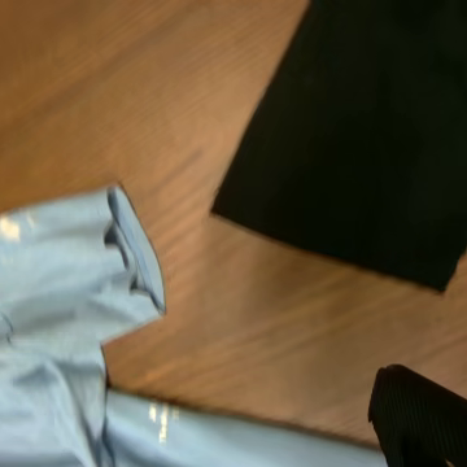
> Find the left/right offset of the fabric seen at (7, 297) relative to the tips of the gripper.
I'd say 13.3 cm left.
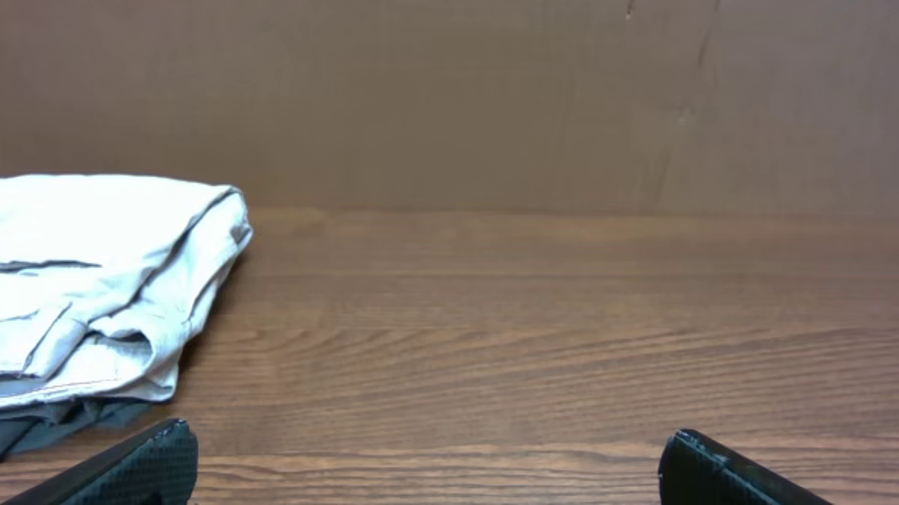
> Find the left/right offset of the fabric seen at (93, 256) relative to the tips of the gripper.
I'd say 24.5 cm left.
